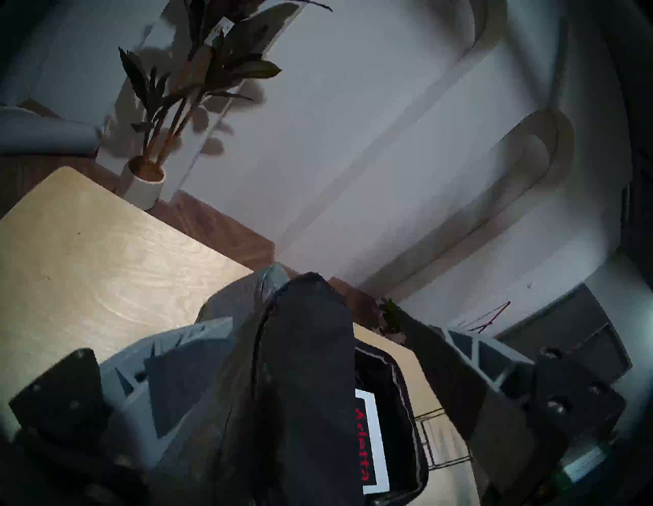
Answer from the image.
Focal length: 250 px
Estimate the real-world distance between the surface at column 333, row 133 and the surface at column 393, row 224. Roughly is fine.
0.7 m
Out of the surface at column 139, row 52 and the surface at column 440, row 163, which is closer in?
the surface at column 139, row 52
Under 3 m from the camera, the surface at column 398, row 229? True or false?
true
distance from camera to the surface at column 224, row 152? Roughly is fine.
1.5 m
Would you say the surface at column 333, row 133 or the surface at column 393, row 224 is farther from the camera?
the surface at column 393, row 224
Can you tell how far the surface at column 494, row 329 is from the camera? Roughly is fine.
3.5 m
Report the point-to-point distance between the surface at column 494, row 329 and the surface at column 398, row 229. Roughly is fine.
2.8 m
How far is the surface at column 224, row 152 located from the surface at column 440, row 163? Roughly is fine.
1.3 m
